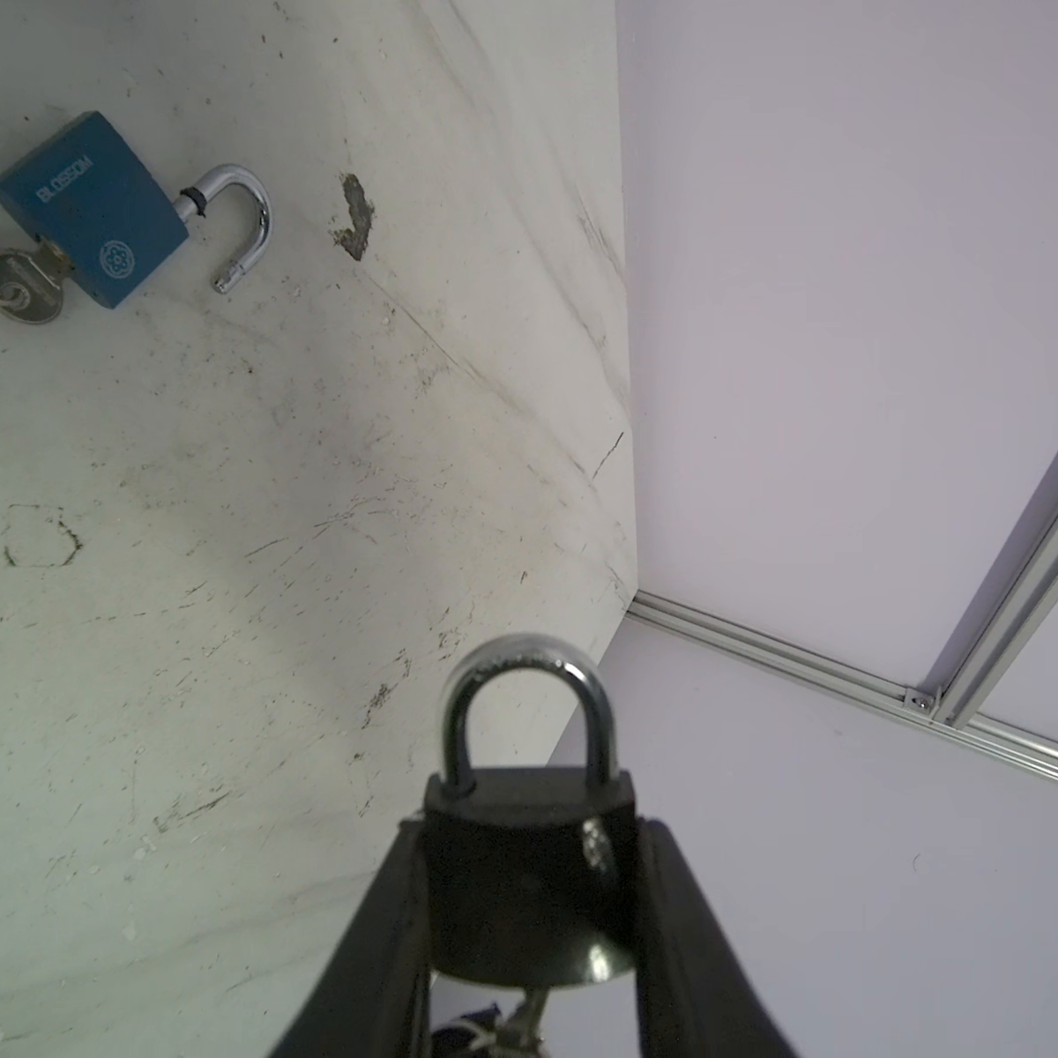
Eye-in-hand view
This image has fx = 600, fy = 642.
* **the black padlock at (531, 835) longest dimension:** 0.05 meters
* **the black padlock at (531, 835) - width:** 0.03 meters
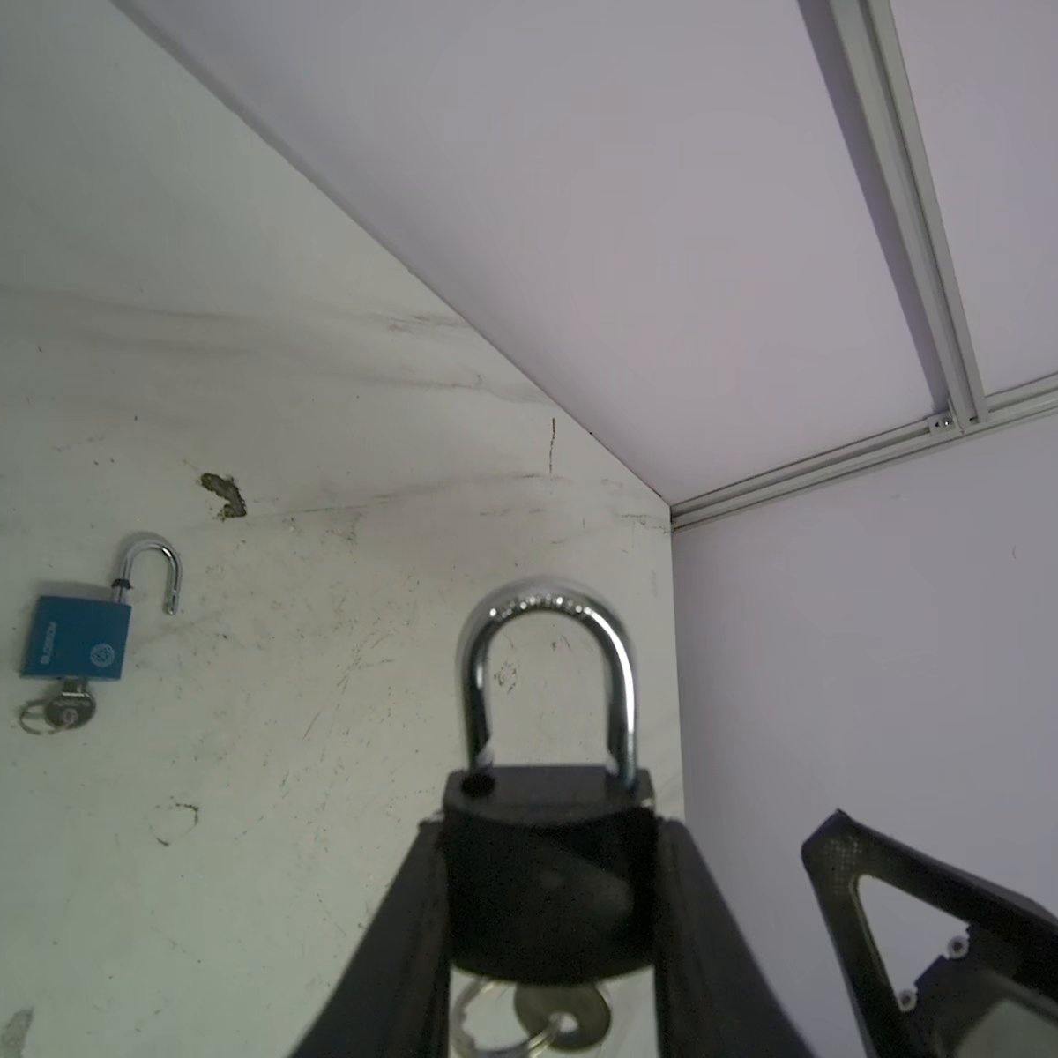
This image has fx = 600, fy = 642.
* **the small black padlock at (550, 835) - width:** 0.03 meters
